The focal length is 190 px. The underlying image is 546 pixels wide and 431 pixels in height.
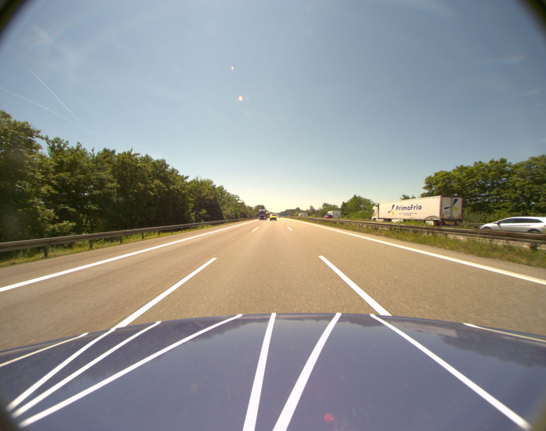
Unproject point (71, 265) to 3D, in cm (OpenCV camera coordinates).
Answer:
(-732, 174, 691)

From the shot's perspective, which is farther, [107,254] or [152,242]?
[152,242]

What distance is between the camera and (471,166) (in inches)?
1290

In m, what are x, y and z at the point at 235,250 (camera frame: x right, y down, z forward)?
(-1.83, 1.55, 9.18)

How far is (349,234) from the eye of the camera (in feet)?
48.1

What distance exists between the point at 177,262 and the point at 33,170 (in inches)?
449

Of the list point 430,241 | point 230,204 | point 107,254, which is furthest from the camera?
point 230,204

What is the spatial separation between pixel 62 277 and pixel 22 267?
2.72m

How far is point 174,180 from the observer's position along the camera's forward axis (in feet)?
88.0

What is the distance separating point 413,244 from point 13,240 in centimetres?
2021

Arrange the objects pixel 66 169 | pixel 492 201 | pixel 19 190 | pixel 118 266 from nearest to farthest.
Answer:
pixel 118 266, pixel 19 190, pixel 66 169, pixel 492 201

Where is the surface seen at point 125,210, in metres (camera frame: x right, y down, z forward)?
(-15.92, -0.77, 20.55)

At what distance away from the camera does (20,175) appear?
32.3 feet

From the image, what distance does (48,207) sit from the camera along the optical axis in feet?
41.9

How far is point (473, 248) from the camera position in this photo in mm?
7298

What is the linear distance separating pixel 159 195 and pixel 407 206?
111ft

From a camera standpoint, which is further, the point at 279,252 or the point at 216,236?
the point at 216,236

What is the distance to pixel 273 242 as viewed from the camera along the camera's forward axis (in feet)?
37.4

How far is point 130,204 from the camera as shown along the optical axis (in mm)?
20357

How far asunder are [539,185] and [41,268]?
44.9 meters

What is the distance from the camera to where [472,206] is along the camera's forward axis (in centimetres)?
2092

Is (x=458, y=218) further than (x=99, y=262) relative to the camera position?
Yes

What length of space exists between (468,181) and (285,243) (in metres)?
37.8
